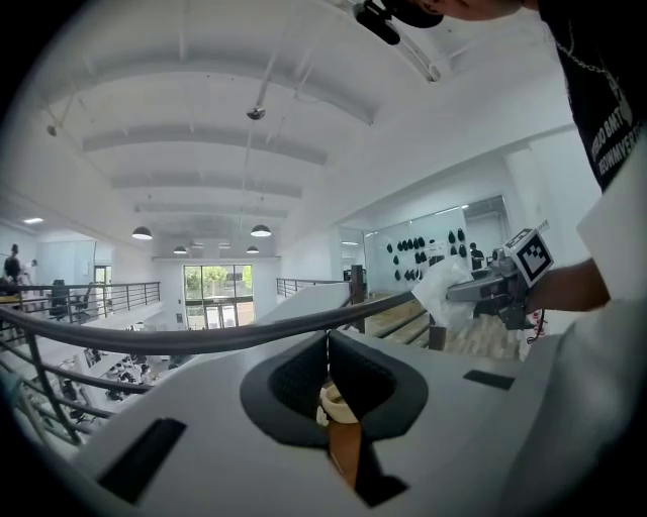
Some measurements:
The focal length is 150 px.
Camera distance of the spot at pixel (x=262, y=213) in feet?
16.7 feet.
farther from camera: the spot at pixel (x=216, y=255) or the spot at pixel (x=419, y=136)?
The spot at pixel (x=216, y=255).
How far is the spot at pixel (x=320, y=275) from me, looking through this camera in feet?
13.0 feet.
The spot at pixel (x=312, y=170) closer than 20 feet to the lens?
Yes.
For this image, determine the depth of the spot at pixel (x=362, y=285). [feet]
8.5 feet.
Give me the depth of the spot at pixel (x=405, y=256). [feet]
12.1 feet.
